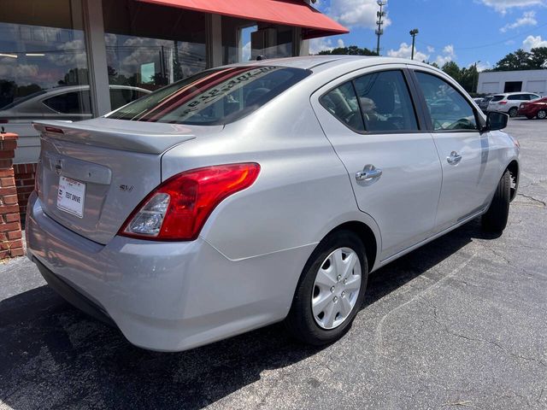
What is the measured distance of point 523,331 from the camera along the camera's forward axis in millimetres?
2719

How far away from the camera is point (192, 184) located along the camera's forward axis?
5.79ft

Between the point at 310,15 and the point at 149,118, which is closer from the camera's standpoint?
the point at 149,118

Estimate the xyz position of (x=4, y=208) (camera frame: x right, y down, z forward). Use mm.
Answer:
(-2279, 33, 3672)

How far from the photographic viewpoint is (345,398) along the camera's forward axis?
6.98ft

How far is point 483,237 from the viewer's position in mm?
4508

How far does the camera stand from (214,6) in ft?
18.7

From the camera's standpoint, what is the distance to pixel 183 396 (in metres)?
2.13

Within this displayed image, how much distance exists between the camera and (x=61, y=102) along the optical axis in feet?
18.9

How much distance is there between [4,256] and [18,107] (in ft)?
8.26

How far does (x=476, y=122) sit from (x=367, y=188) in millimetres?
1935

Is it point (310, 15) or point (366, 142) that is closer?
point (366, 142)

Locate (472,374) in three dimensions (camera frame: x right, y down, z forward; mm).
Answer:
(1057, 903, 2305)

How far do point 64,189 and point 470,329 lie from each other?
252 centimetres

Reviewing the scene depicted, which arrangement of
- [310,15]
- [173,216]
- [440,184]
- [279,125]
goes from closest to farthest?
1. [173,216]
2. [279,125]
3. [440,184]
4. [310,15]

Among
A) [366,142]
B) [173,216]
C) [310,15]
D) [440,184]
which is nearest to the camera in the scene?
[173,216]

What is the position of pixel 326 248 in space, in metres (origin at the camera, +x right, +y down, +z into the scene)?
(0.28, 0.23, 2.29)

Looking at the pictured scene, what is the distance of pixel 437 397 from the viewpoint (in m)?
2.13

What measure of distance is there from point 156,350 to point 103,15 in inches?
220

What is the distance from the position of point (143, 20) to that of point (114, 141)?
5.61 metres

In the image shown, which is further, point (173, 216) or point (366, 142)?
point (366, 142)

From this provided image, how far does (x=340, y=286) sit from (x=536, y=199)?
199 inches

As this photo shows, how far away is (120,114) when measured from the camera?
9.03 ft
